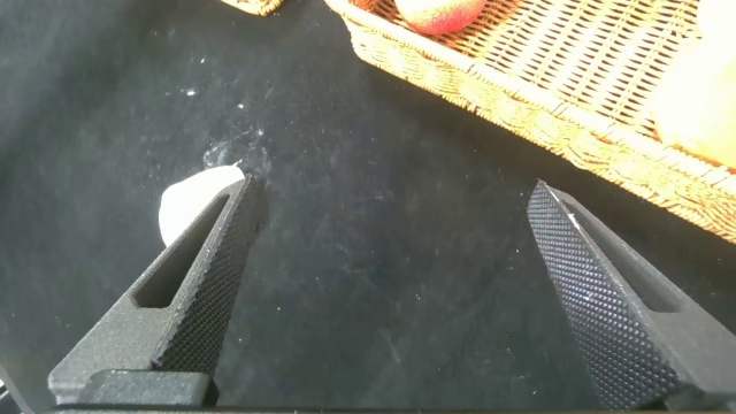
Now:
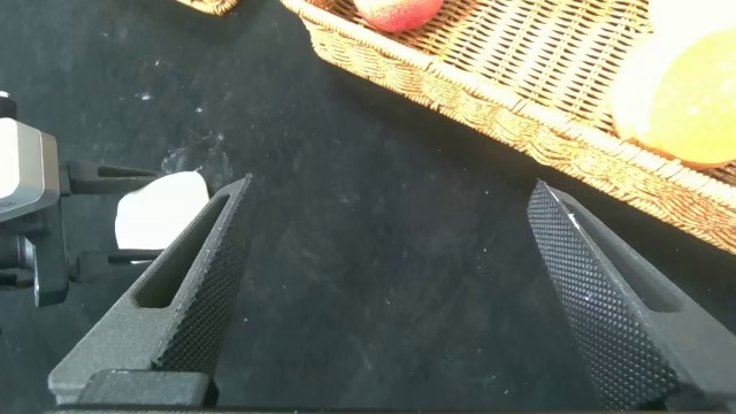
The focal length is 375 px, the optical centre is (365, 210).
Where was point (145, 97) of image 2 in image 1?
[190, 92]
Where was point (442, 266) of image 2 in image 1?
[473, 265]
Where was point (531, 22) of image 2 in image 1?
[573, 26]
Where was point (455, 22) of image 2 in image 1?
[496, 25]
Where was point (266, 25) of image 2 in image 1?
[308, 26]
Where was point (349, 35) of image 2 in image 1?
[391, 36]
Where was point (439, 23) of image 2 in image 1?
[479, 26]
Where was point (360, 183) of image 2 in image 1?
[395, 181]
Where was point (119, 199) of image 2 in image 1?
[163, 189]
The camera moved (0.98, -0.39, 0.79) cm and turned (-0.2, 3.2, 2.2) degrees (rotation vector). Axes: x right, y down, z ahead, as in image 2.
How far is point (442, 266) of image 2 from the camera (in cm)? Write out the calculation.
In image 1: (473, 265)
Lens distortion: small
Without the rotation = (473, 265) rotated by (0.2, -3.2, -2.2) degrees = (453, 259)
Shift in x = 453 - 442 = 11 px
Pixels from centre = 453 - 365 = 88 px
Depth = (focal length * move right - pixels from centre * move ahead) / shift = (375 * 0.98 - 88 * 0.79) / 11 = (367.5 - 69.52) / 11 = 297.98 / 11 = 27.1 cm
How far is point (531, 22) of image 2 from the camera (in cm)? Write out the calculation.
In image 1: (573, 26)
Lens distortion: small
Without the rotation = (573, 26) rotated by (0.2, -3.2, -2.2) degrees = (540, 22)
Shift in x = 540 - 531 = 9 px, too small to triangulate
Estimated depth ≈ 26.6 cm
